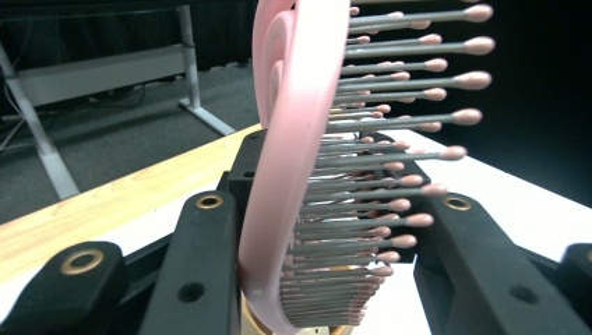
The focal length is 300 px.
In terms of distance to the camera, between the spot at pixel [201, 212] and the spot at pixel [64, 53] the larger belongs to the spot at pixel [64, 53].
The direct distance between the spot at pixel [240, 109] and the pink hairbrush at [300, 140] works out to 1902 mm.
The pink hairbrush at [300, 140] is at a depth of 56 mm.
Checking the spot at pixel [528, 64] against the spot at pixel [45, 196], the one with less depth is the spot at pixel [528, 64].
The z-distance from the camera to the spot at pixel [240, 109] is 1892 mm.
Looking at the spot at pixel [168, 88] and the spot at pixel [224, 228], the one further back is the spot at pixel [168, 88].
